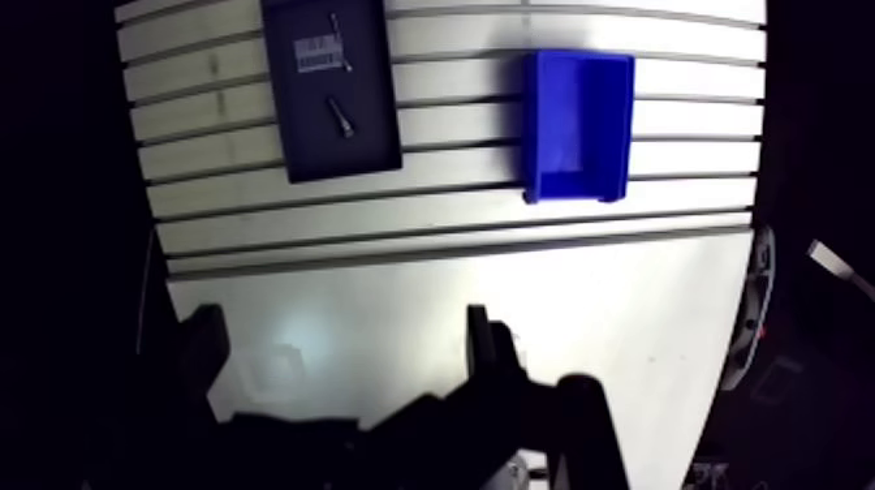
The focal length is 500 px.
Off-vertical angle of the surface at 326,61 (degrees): 88 deg
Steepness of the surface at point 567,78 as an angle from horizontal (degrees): 2 deg
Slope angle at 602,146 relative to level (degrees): 79 deg
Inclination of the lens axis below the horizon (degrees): 69 deg
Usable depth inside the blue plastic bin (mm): 73 mm
